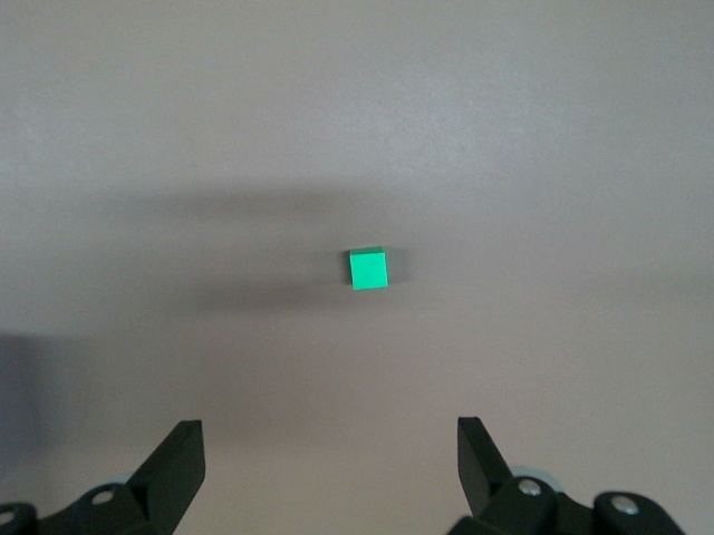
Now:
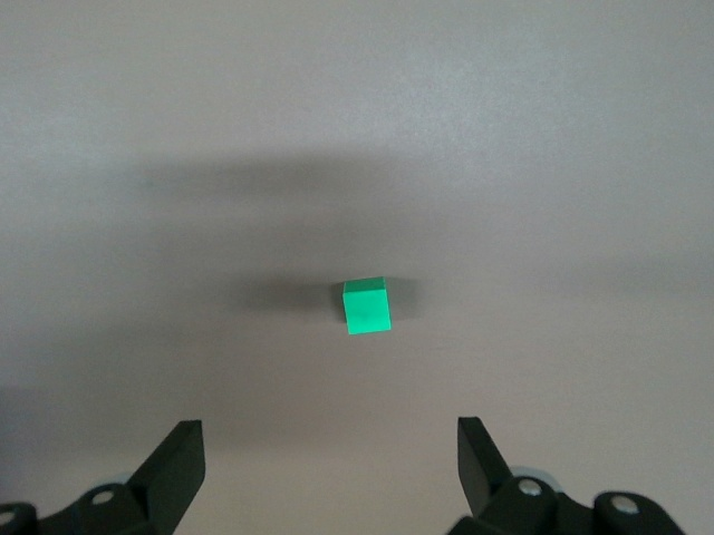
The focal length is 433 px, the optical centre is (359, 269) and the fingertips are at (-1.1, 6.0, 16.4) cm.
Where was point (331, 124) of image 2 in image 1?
[328, 141]
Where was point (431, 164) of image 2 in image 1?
[425, 175]
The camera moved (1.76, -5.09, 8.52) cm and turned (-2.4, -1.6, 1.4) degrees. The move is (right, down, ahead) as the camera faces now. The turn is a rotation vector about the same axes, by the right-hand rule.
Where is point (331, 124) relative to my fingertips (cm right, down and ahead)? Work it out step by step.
Match in image 1: (328, 141)
Lens distortion: small
With the camera's turn undone = (328, 141) rotated by (2.4, 1.6, -1.4) degrees = (336, 122)
Shift in x = 336 − 331 = 5 px, too small to triangulate
Depth ≈ 34.5 cm
Right of the camera = (x − centre x) × depth ÷ focal length = (331 − 359) × 34.5 ÷ 433 = -2.2 cm
Down from the camera = (y − centre y) × depth ÷ focal length = (124 − 269) × 34.5 ÷ 433 = -11.6 cm
Offset = (right, down, depth) − fingertips = (-2.2, -11.6, 34.5) − (-1.1, 6.0, 16.4) = (-1.1, -17.6, 18.1) cm
Between the fingers? no
